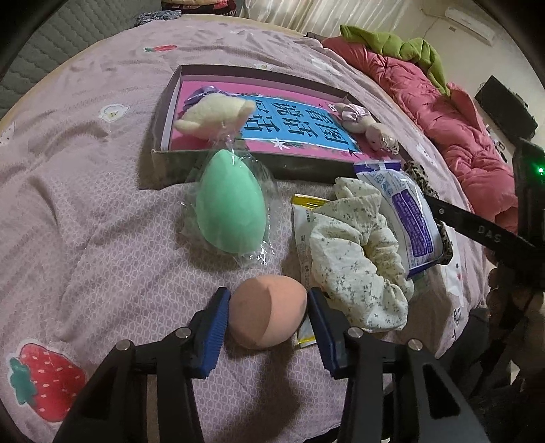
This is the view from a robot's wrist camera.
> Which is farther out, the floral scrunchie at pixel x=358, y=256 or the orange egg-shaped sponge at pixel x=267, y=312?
the floral scrunchie
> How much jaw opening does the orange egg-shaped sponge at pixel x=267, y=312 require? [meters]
0.039 meters
